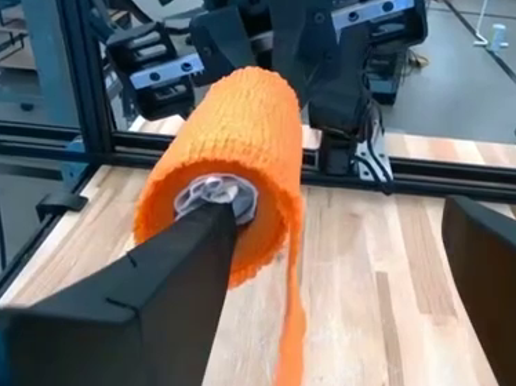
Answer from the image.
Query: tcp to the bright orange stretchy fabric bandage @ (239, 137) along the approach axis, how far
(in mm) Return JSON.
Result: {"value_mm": 6}
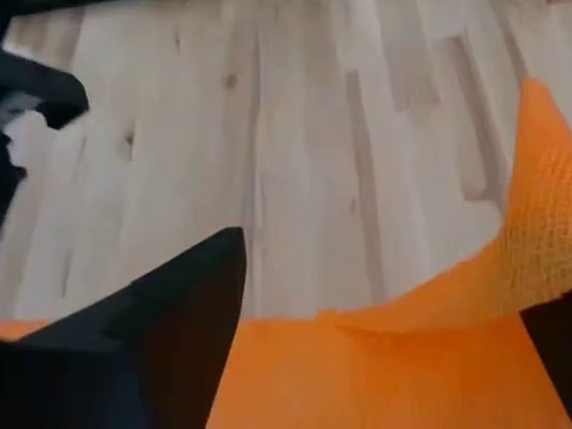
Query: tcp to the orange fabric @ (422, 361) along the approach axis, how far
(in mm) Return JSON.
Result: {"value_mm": 160}
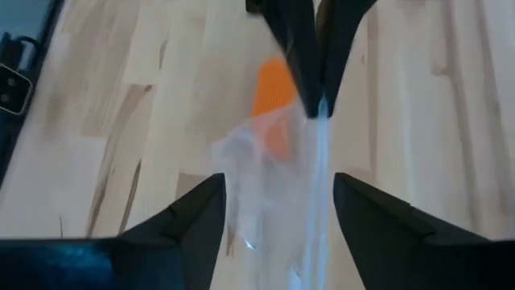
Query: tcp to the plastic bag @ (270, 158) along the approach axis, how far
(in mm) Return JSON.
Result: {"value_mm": 182}
